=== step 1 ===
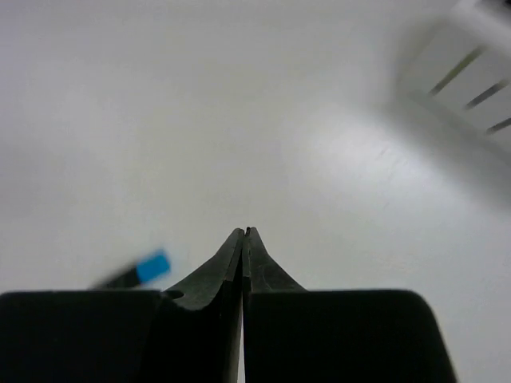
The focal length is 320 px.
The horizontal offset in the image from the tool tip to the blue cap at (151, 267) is 11.0 cm left.
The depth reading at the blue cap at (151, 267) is 34.7 cm.
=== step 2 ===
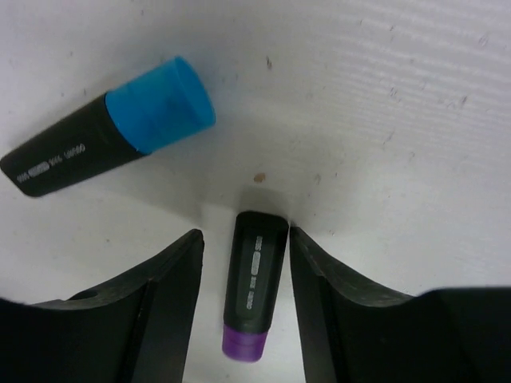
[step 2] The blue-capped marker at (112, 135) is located 7.1 cm from the end effector's fingertips.
